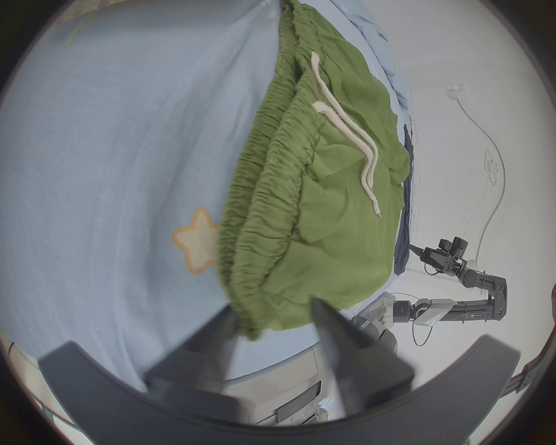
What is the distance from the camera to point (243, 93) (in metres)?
0.084

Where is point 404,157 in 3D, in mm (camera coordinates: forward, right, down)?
(265, 295, -152)

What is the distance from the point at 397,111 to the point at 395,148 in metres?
0.463

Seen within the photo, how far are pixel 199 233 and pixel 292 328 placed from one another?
0.392 feet

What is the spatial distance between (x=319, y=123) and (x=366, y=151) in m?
0.069

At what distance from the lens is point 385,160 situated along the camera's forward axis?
0.222m

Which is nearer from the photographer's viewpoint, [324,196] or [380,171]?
[324,196]

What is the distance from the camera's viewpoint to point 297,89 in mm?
86

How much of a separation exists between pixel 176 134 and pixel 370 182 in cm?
22.4

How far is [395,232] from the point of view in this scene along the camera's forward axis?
0.349 m

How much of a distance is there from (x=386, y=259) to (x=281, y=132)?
373 mm

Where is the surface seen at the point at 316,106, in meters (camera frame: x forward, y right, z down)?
(0.091, 0.028, -0.085)

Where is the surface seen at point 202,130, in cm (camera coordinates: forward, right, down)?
(7.4, -4.4, -5.4)

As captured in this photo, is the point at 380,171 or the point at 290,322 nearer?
the point at 290,322

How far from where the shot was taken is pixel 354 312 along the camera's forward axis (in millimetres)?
263

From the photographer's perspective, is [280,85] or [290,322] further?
[290,322]

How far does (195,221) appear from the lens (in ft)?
0.260

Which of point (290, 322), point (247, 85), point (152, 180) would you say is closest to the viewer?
point (152, 180)

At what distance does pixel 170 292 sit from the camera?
0.236ft

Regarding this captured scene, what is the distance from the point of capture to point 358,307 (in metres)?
0.276

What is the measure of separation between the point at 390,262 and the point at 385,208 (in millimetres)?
171

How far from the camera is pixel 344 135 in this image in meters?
0.115

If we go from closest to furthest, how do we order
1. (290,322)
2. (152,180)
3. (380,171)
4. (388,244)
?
1. (152,180)
2. (290,322)
3. (380,171)
4. (388,244)
